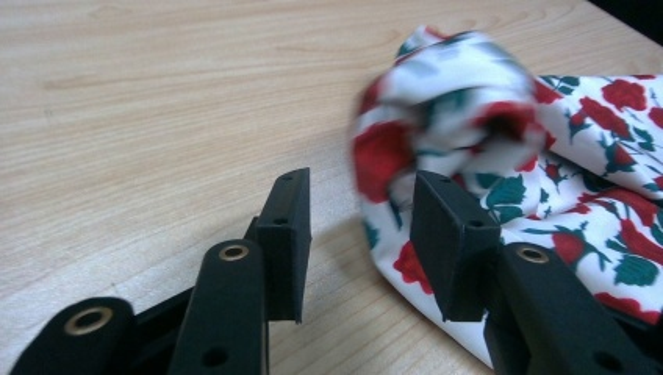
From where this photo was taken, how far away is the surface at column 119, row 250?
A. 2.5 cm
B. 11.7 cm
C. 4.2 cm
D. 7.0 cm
B
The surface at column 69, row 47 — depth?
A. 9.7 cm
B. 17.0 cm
B
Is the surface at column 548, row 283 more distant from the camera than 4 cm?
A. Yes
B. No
A
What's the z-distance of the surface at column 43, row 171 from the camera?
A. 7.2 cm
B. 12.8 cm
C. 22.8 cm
B
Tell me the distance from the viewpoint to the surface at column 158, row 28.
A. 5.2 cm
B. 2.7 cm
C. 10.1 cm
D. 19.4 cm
D
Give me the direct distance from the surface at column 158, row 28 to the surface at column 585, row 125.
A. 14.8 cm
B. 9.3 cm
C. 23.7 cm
C
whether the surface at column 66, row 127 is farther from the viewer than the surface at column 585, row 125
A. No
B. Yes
A
